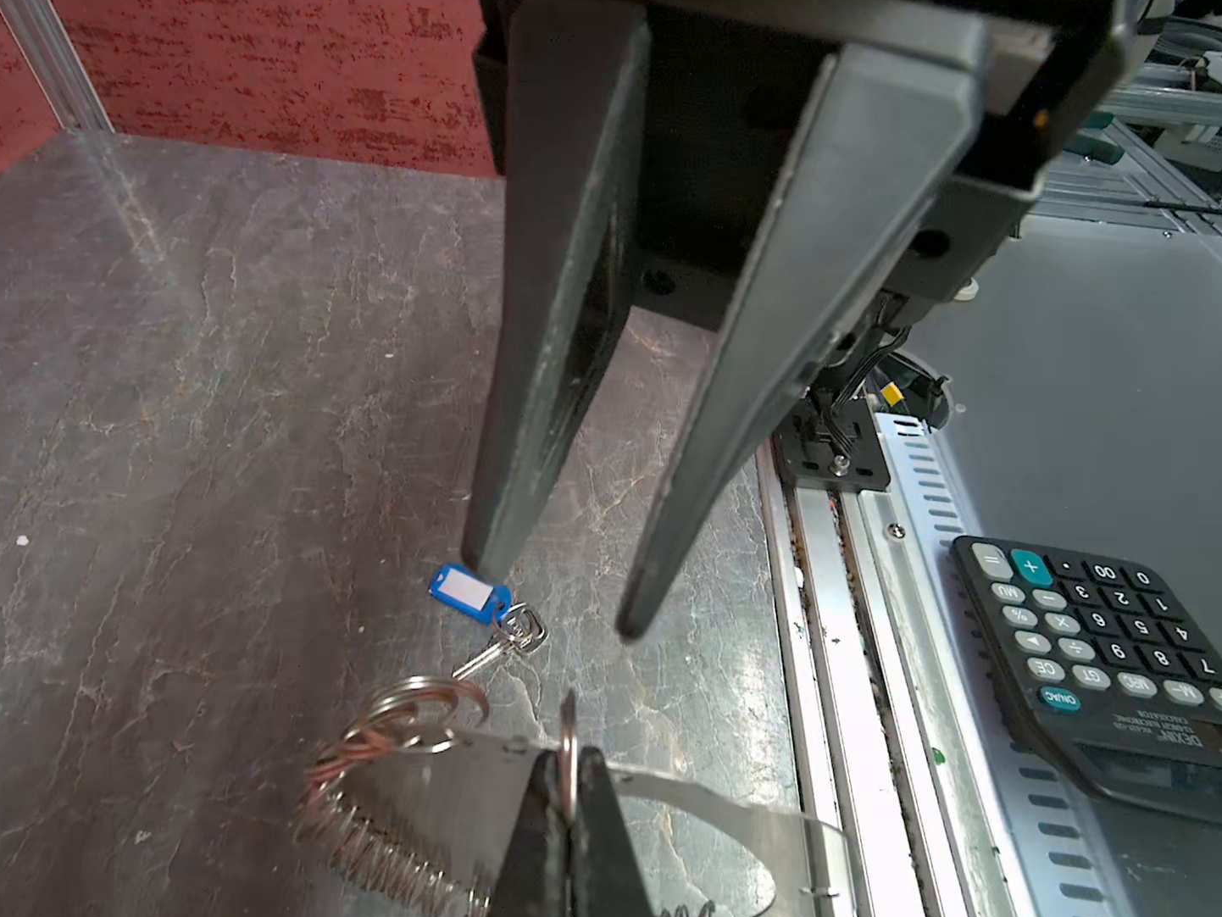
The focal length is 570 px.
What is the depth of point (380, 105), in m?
0.63
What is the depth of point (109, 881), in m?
0.23
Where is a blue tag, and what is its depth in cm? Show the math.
Location: (447, 588)
Opposite edges: (435, 575), (506, 611)
Apparent size = √((506 − 435)² + (611 − 575)²) = 80 px
Actual size ≈ 4.5 cm
Depth = focal length × actual size ÷ apparent size = 570 × 4.5 ÷ 80 = 32.1 cm
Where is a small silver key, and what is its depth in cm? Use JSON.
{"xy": [520, 634], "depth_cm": 30.3}
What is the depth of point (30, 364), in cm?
40.1
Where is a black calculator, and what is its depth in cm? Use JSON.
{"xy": [1125, 701], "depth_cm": 27.0}
